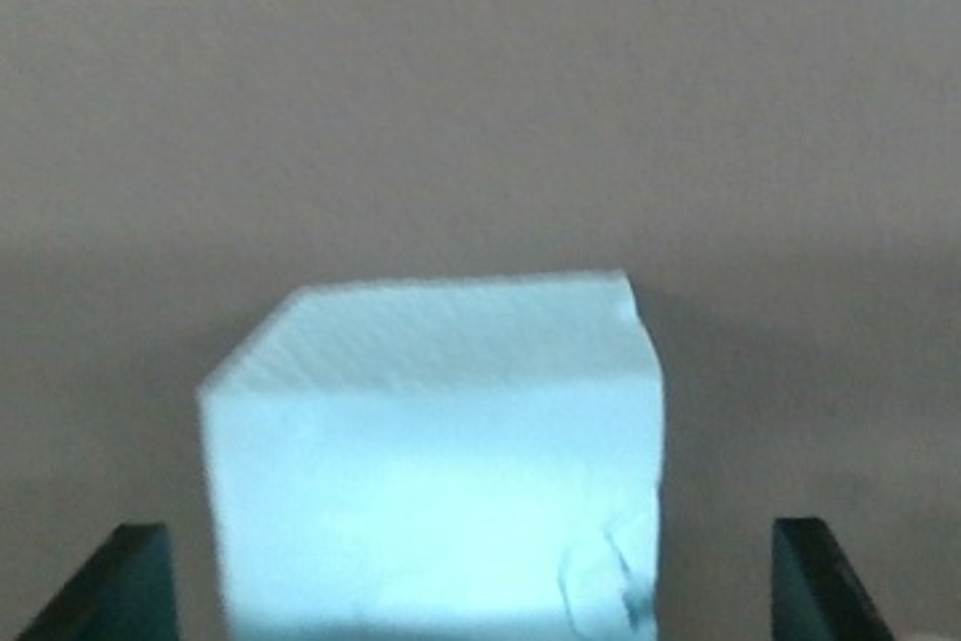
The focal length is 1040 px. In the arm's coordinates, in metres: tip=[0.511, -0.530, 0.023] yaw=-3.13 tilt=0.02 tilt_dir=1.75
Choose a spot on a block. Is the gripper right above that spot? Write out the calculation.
Block: pixel (436, 452)
Where the gripper would land: (477, 589)
Offset right in the picture ≈ -0.003 m
Offset up in the picture ≈ 0.032 m
Picture right, in the arm's axes = (cos(yaw), sin(yaw)) = (cos(-3.13), sin(-3.13)) = (-1.000, -0.012)
Picture up, in the arm's axes = (-sin(yaw), cos(yaw)) = (0.012, -1.000)
Move = offset right × picture right + offset up × picture up = -0.003 × (-1.000, -0.012) + 0.032 × (0.012, -1.000) = (0.003, -0.032) m
New position = tip + move = (0.511, -0.530) + (0.003, -0.032) = (0.514, -0.562) m
Distance to move = √(0.003² + (-0.032)²) = 0.032 m
Lined up (within 0.02 m)? 0.032 ≥ 0.02, so no
